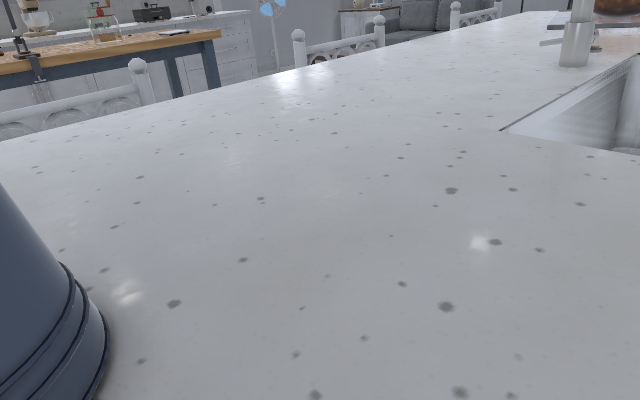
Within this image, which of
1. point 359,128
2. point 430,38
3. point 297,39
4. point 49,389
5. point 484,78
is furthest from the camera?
point 430,38

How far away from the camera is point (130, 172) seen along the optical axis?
0.55m

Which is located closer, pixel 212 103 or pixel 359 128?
pixel 359 128

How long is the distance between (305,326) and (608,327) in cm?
18.3

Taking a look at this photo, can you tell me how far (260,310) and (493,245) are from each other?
0.19m

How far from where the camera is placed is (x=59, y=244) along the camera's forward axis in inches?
15.65

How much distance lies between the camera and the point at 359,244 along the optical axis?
1.157 feet

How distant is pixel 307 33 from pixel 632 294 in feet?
20.95

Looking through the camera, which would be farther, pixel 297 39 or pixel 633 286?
pixel 297 39

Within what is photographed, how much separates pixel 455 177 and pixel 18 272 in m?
0.39

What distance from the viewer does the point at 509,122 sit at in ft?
1.94

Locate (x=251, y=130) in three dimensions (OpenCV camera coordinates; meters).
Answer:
(-0.109, -0.110, 0.667)

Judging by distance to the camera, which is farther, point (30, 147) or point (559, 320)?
point (30, 147)

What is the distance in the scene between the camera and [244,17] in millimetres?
4750

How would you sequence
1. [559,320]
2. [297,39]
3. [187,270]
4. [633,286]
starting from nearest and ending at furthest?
[559,320] < [633,286] < [187,270] < [297,39]

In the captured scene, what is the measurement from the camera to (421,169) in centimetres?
47.7

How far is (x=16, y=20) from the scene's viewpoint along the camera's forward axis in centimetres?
387.3

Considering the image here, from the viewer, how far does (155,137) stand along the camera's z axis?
67.9 centimetres

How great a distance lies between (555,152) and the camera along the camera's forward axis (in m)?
0.49

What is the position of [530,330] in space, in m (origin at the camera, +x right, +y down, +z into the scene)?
(0.127, 0.079, 0.254)

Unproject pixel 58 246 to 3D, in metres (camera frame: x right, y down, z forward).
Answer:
(-0.245, 0.044, 0.394)

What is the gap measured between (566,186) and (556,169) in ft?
0.14

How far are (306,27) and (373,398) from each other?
643.2 cm
